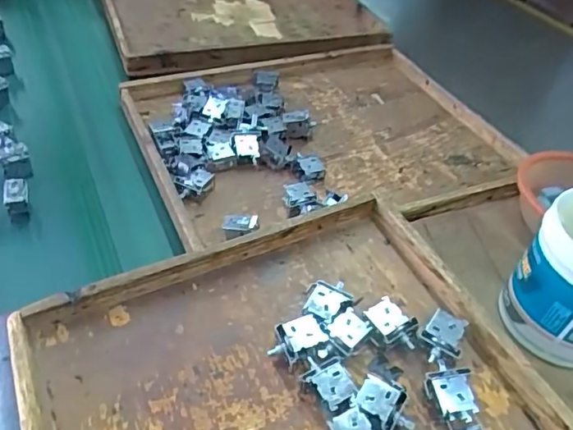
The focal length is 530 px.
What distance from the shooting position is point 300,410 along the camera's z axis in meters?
0.450

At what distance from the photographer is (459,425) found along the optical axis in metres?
0.425

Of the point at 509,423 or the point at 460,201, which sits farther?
the point at 460,201

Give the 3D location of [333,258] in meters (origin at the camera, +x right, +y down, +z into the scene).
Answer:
(0.050, 0.046, 0.554)

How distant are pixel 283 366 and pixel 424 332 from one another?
0.131m

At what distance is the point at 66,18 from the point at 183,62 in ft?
1.215

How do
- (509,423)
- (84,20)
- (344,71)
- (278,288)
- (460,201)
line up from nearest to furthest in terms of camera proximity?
(509,423)
(278,288)
(460,201)
(344,71)
(84,20)

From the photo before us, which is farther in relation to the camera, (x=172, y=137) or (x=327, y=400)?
(x=172, y=137)

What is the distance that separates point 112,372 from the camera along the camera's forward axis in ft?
1.547

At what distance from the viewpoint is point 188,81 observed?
78.5 cm

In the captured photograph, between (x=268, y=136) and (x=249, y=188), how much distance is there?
0.076 meters

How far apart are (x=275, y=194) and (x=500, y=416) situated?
347mm

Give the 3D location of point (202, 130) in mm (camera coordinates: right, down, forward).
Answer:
(-114, -115, 711)

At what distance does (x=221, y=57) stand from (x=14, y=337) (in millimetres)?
519

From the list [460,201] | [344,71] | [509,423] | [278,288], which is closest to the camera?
[509,423]

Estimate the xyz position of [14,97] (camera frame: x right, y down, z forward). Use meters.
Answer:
(-0.426, -0.184, 0.824)

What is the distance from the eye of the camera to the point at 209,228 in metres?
0.619

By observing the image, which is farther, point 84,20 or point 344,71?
point 84,20

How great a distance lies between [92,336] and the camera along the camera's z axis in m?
0.492

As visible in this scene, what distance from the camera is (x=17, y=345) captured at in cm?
45.2

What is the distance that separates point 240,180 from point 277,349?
0.263 meters

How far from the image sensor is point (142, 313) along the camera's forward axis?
0.512m

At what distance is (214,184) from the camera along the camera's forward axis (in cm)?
66.5
